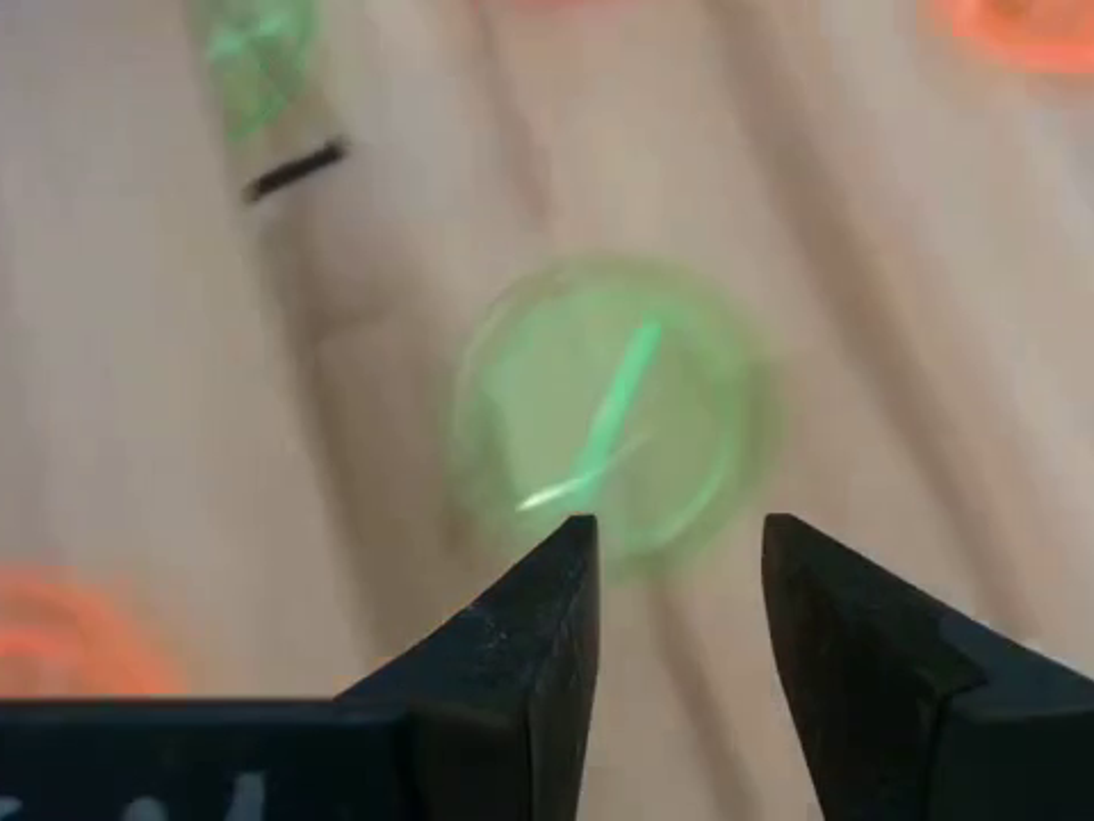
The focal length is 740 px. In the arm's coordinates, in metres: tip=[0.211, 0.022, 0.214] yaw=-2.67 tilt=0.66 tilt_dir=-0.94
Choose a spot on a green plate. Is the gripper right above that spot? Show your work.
Green plate: at (616, 407)
Going straight down, the gripper lands at: (704, 607)
Error right in the image ≈ -0.039 m
Error up in the image ≈ 0.093 m
Image right, in the arm's axes = (cos(yaw), sin(yaw)) = (cos(-2.67), sin(-2.67)) = (-0.891, -0.454)
Image up, in the arm's axes = (-sin(yaw), cos(yaw)) = (0.454, -0.891)
Move = error right * image right + error up * image up = -0.039 * (-0.891, -0.454) + 0.093 * (0.454, -0.891) = (0.077, -0.065) m
Target = tip + move = (0.211, 0.022) + (0.077, -0.065) = (0.288, -0.043) m
Length of the move = sqrt(0.077^2 + (-0.065)^2) = 0.101 m
Lined up (within 0.02 m)? 0.101 >= 0.02, so no
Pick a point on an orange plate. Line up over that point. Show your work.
Orange plate: at (1051, 35)
Going straight down, the gripper lands at: (704, 607)
Error right in the image ≈ 0.187 m
Error up in the image ≈ 0.288 m
Image right, in the arm's axes = (cos(yaw), sin(yaw)) = (cos(-2.67), sin(-2.67)) = (-0.891, -0.454)
Image up, in the arm's axes = (-sin(yaw), cos(yaw)) = (0.454, -0.891)
Move = error right * image right + error up * image up = 0.187 * (-0.891, -0.454) + 0.288 * (0.454, -0.891) = (-0.036, -0.342) m
Target = tip + move = (0.211, 0.022) + (-0.036, -0.342) = (0.175, -0.320) m
Length of the move = sqrt((-0.036)^2 + (-0.342)^2) = 0.344 m
Lined up before moving (within 0.02 m)? 0.344 >= 0.02, so no
